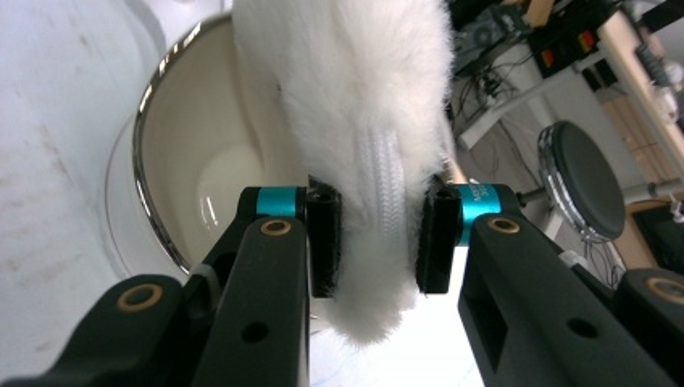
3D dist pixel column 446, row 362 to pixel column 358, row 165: 0.223 metres
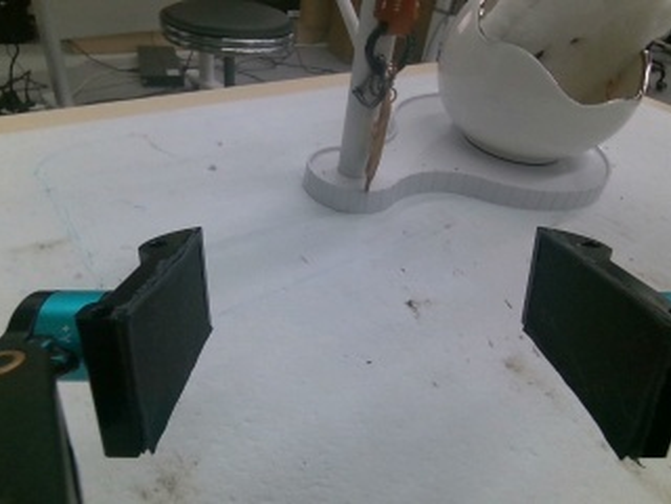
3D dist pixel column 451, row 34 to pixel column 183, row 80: 1.943 metres
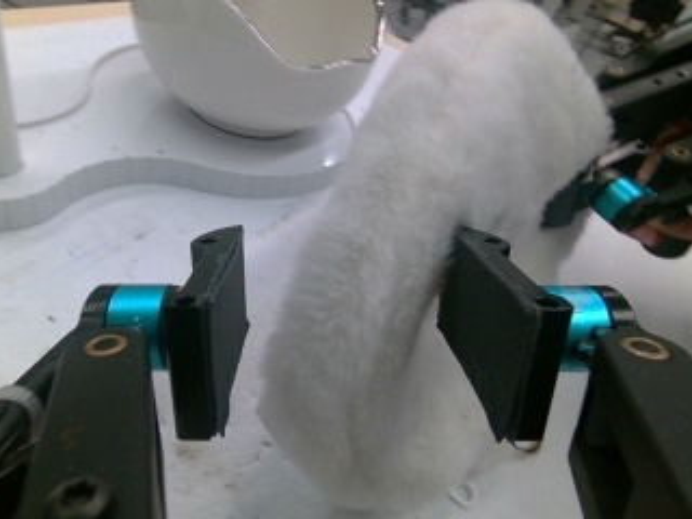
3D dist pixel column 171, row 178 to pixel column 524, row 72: 0.170 metres
